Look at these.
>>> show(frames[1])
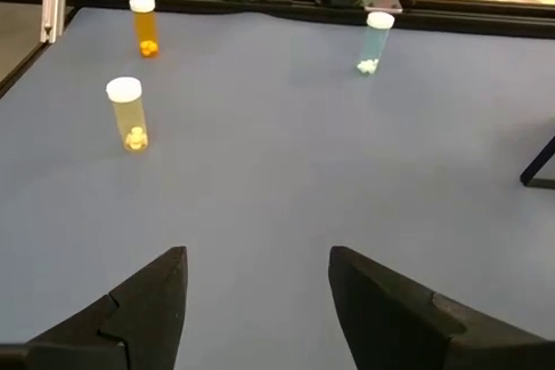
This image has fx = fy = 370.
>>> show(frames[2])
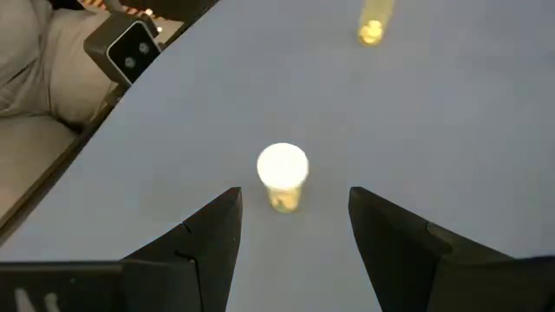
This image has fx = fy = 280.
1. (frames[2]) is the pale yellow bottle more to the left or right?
Right.
